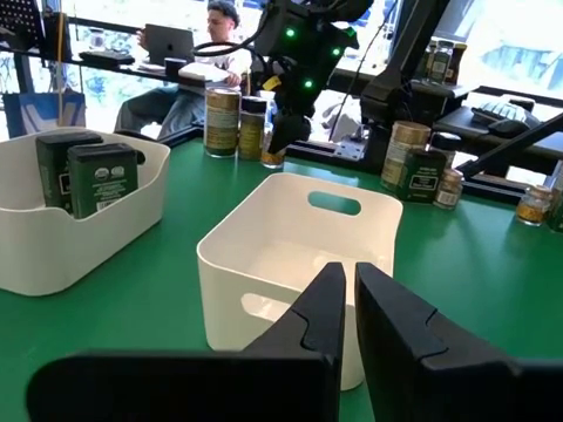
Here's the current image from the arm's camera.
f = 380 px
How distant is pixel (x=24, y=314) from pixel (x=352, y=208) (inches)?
That's roughly 15.5 inches.
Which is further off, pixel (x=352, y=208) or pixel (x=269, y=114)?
It would be pixel (x=269, y=114).
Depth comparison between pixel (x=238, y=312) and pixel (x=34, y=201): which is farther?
Probably pixel (x=34, y=201).
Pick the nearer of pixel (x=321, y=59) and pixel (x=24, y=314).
Pixel (x=24, y=314) is in front.
